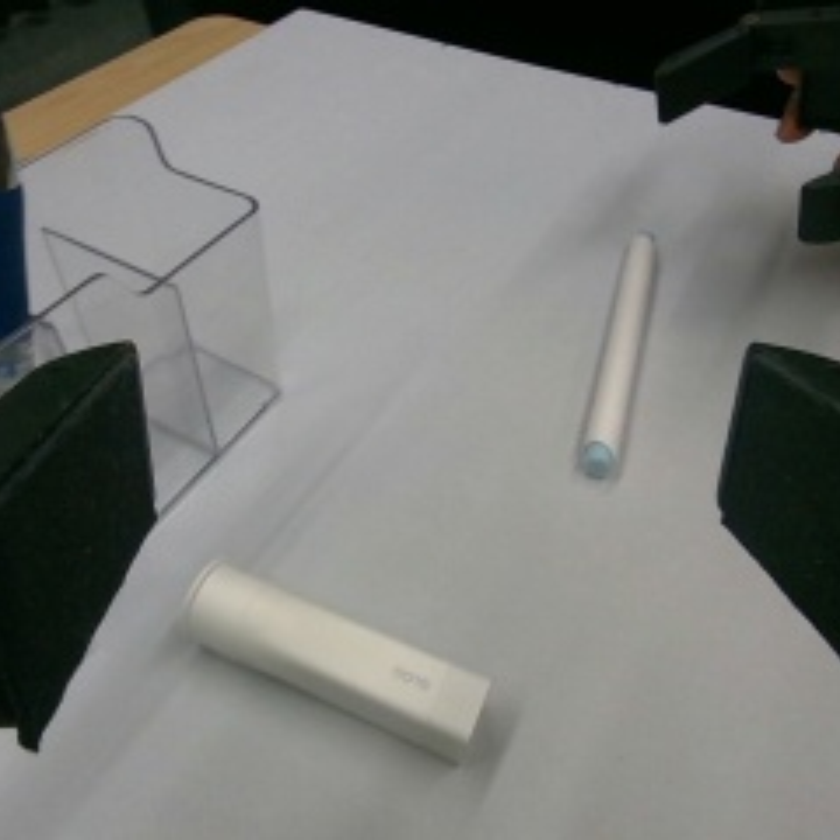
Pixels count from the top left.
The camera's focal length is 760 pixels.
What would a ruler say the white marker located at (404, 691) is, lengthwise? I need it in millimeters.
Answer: 88 millimeters
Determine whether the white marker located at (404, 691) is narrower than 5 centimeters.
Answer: yes
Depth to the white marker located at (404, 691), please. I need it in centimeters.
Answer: 20.5 centimeters
